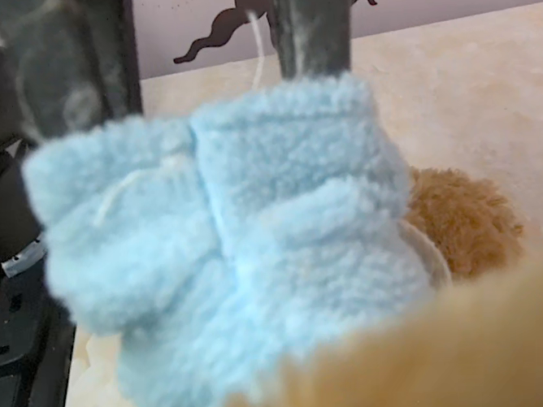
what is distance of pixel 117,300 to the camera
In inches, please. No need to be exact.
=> The camera is 3 in from pixel 117,300.
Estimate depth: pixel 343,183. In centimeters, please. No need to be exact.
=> The camera is 7 cm from pixel 343,183.
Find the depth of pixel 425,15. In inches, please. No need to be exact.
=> Approximately 27 in.
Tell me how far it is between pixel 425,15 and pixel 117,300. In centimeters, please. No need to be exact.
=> Roughly 69 cm in a straight line.
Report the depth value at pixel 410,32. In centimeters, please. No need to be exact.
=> Around 61 cm.
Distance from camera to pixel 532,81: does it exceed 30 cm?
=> Yes
